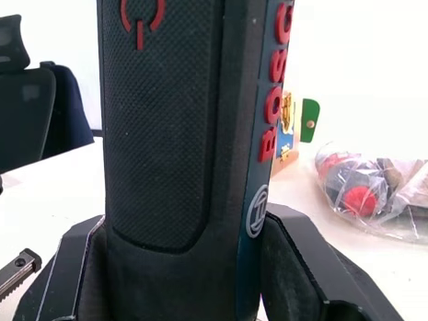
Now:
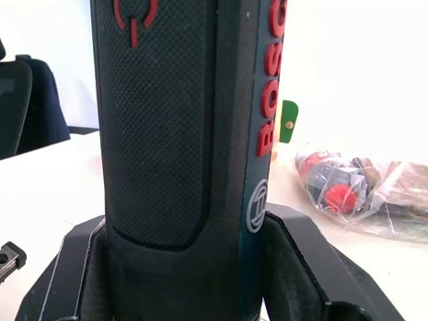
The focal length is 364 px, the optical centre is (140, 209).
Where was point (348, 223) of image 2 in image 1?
[367, 227]
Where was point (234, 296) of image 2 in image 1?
on the gripper
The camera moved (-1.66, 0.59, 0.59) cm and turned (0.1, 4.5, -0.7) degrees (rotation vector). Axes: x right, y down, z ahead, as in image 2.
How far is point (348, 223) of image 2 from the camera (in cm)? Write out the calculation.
Match in image 1: (367, 227)
Lens distortion: small
With the camera's turn undone = (367, 227) rotated by (-0.1, -4.5, 0.7) degrees = (329, 229)
Shift in x = 329 - 348 = -19 px
Pixels from centre = 329 - 140 = 189 px
Depth = (focal length * move right - pixels from centre * move ahead) / shift = (364 * (-1.66) - 189 * 0.59) / (-19) = (-604.24 - 111.51) / (-19) = -715.75 / (-19) = 37.7 cm
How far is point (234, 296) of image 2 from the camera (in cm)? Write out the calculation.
Match in image 1: it moves with the camera, so can't triangulate
Depth by eye ~ 7.8 cm
